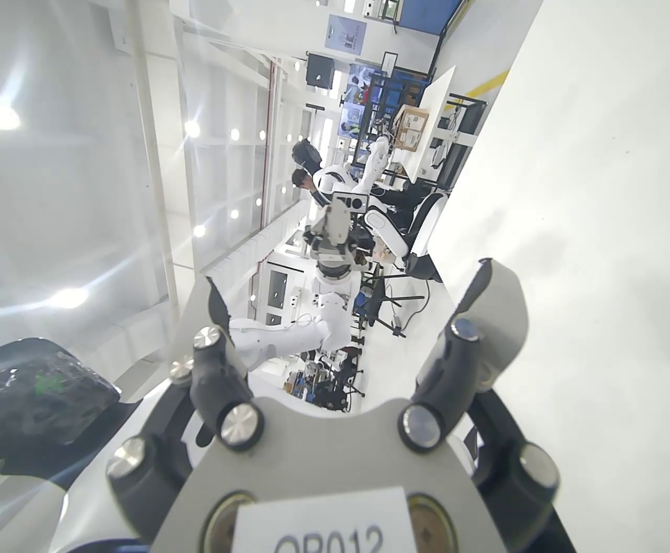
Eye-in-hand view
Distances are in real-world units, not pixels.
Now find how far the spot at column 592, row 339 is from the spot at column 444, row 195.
That's roughly 167.2 centimetres.
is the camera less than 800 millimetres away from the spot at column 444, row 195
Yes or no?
No.
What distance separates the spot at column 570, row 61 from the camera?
Roughly 31.9 centimetres from the viewpoint.
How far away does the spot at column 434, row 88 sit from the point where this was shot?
About 150.5 centimetres from the camera.
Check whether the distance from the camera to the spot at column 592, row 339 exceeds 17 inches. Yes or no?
No.
